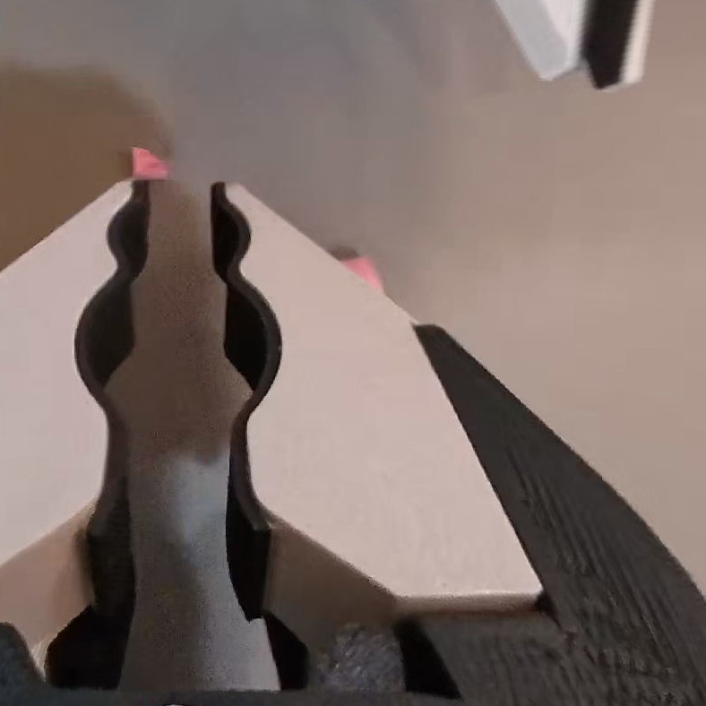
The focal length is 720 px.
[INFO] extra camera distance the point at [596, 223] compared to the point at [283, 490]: 4.5 in
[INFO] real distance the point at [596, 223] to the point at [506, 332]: 1.5 in
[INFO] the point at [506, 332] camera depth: 7.0 in
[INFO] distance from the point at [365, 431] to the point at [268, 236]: 1.6 in
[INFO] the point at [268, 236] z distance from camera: 4.5 in
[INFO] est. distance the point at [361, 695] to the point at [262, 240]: 2.7 in
